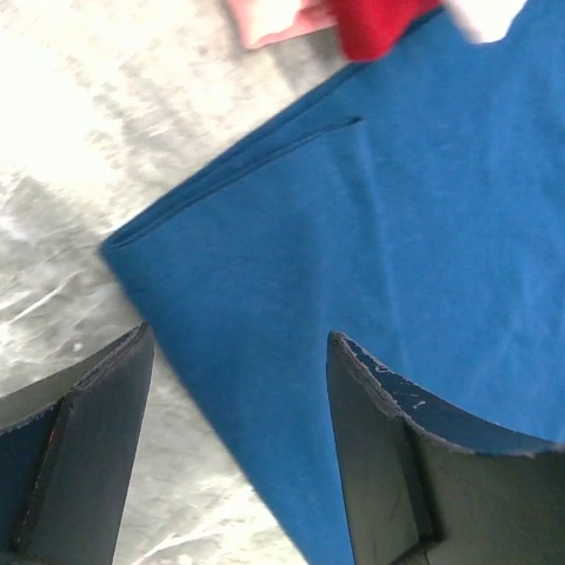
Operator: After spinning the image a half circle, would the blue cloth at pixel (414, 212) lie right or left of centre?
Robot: Left.
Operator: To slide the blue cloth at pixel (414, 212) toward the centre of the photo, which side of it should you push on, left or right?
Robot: Right.
